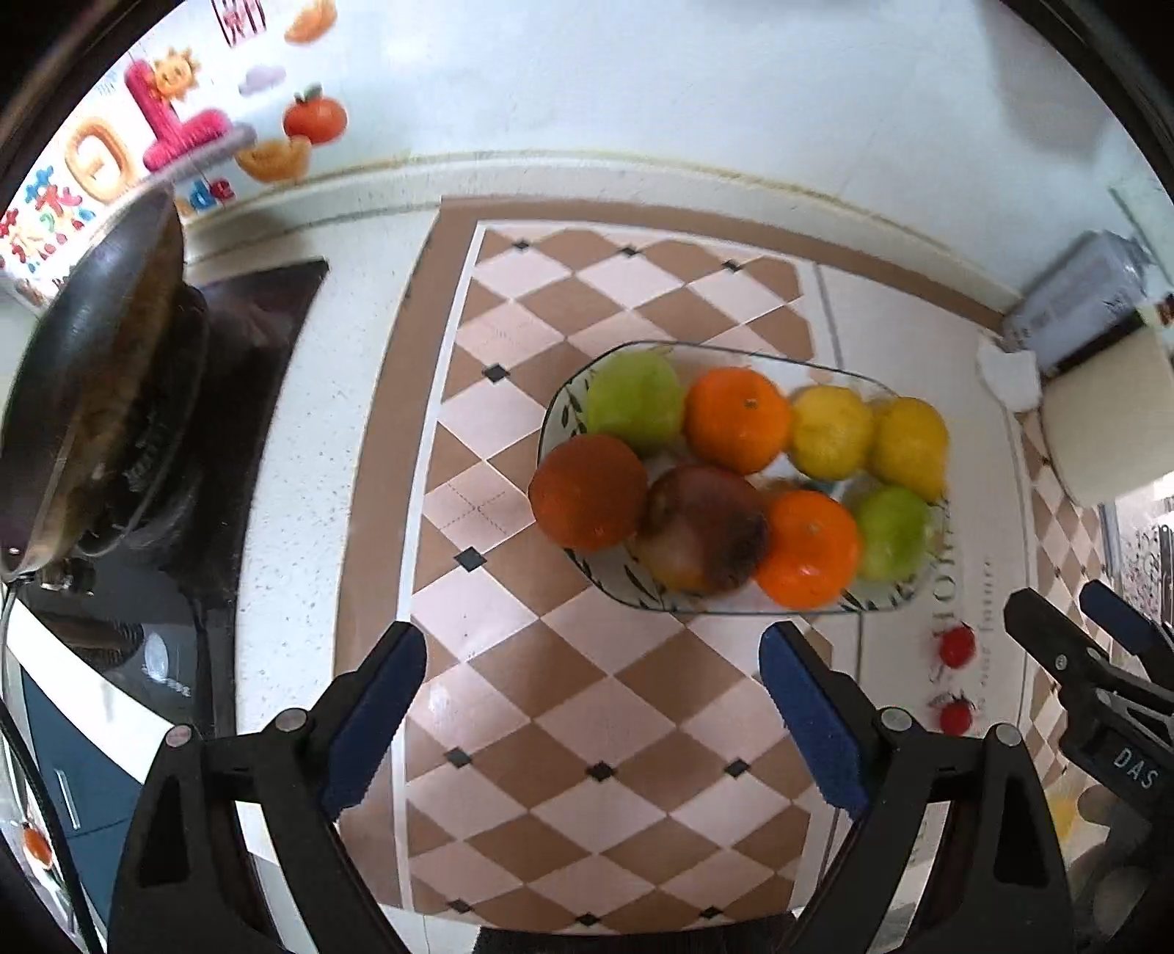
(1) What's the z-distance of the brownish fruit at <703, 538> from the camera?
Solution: 18.9 centimeters
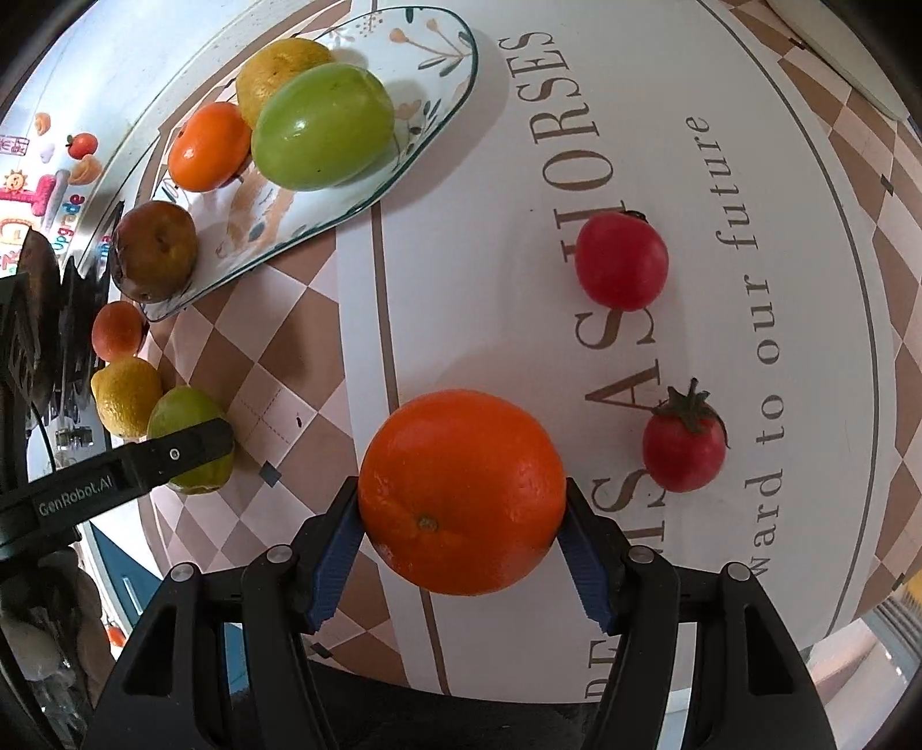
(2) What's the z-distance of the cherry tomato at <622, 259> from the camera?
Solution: 9.0 centimeters
